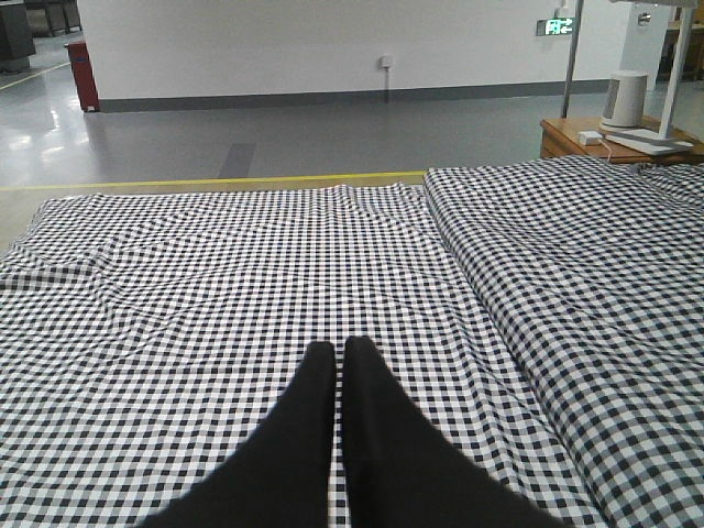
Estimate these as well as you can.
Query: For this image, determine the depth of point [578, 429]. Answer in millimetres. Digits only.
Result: 632
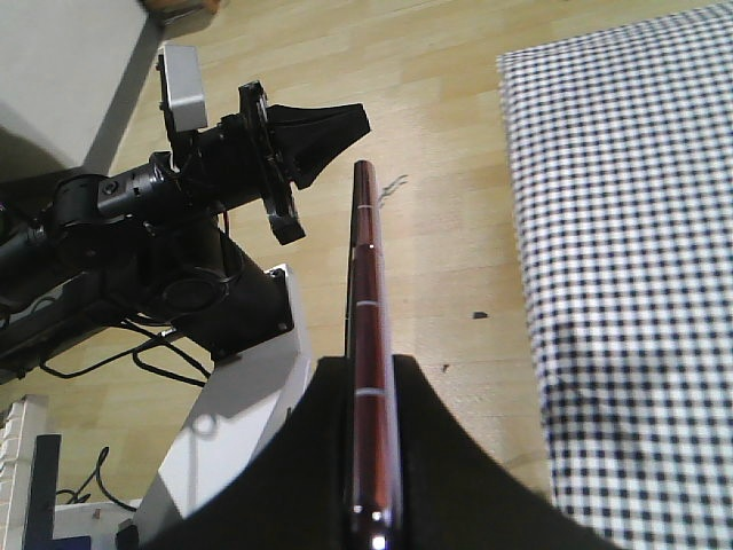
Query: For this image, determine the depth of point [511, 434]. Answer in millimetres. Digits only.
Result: 1214
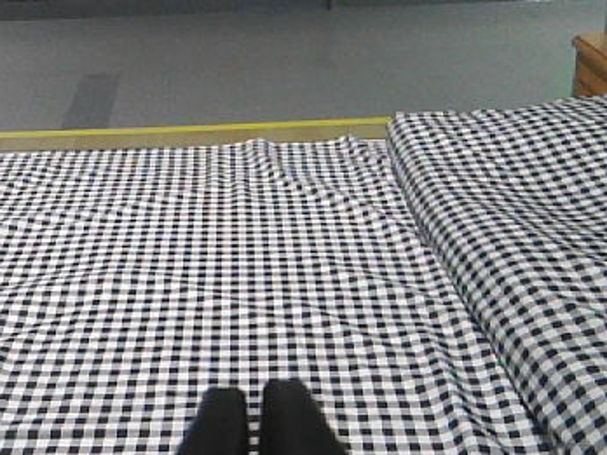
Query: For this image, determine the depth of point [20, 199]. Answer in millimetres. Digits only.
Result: 1285
